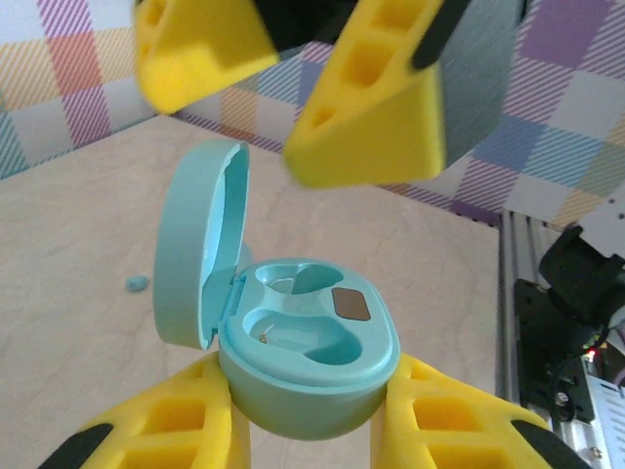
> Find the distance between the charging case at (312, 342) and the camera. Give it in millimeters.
Roughly 84 mm
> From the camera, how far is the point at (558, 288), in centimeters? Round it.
Roughly 39 cm
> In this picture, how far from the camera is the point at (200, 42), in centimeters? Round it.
Roughly 14 cm
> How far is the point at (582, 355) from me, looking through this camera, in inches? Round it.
Roughly 17 in
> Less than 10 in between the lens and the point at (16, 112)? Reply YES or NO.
NO
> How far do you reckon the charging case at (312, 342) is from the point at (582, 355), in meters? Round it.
Roughly 0.48 m
